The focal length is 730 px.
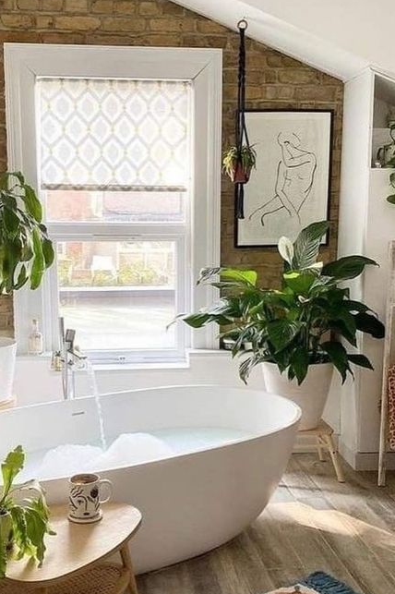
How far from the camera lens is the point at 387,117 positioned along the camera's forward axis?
4175 millimetres

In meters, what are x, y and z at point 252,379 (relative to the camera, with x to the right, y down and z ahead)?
(0.33, 0.49, 4.33)

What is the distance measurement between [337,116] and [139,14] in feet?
4.14

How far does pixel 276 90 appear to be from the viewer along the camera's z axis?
425cm

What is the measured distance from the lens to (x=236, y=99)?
4.23 metres

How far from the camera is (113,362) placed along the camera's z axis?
14.2ft

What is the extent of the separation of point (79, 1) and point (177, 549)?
2943 millimetres

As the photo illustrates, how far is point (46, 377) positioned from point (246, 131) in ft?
5.95

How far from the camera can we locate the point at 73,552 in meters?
2.05

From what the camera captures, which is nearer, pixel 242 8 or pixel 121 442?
pixel 121 442

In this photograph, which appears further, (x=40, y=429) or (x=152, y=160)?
(x=152, y=160)

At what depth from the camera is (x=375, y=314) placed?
394 cm

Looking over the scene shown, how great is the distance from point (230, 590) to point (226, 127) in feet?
8.50

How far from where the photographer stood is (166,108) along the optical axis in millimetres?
4205

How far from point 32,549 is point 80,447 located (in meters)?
1.14

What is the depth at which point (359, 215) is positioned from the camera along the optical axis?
158 inches

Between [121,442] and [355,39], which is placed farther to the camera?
[355,39]

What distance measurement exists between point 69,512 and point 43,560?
307 mm

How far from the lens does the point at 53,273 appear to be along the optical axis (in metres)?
4.23

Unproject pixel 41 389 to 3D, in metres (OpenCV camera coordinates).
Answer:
(-0.90, 0.53, 4.13)

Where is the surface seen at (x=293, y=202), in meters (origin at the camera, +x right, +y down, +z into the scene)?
(0.56, -0.55, 4.30)
